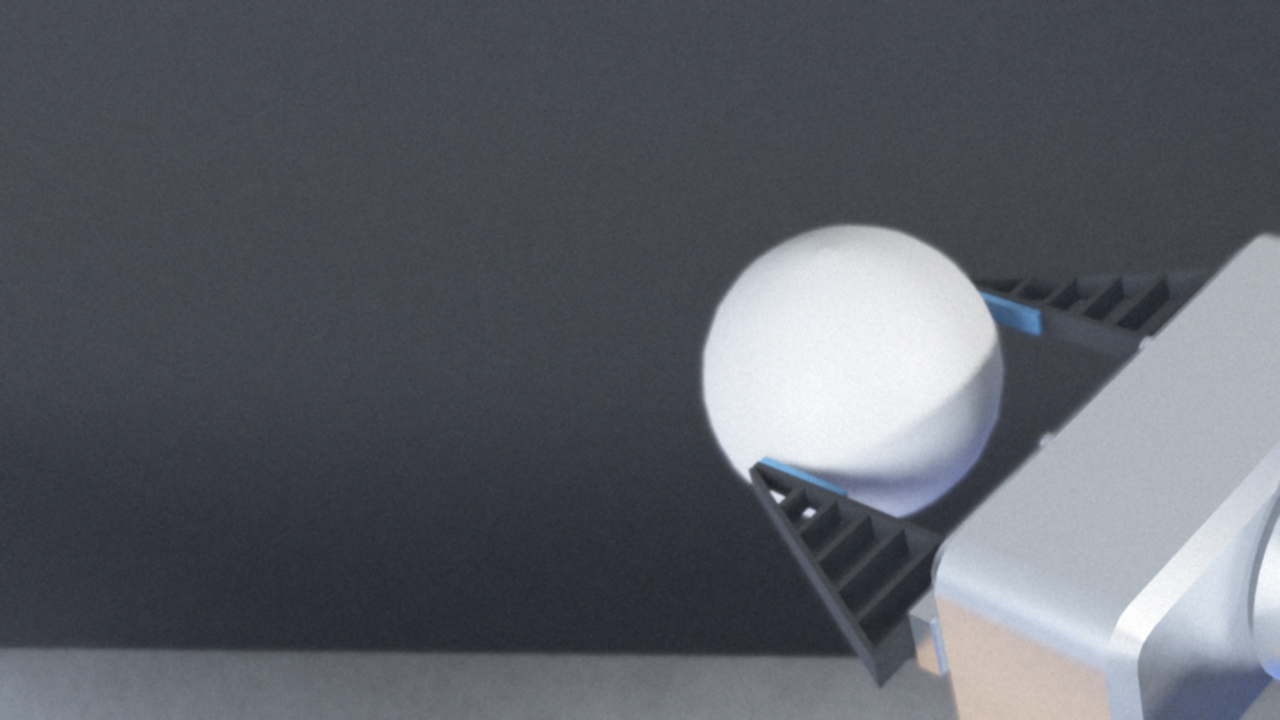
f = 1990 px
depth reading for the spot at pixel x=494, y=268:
890 millimetres
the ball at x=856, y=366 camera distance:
414 millimetres
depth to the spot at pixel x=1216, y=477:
356 millimetres
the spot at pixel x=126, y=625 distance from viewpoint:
1317 millimetres
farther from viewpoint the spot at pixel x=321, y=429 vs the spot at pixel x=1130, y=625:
The spot at pixel x=321, y=429
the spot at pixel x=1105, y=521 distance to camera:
353 millimetres
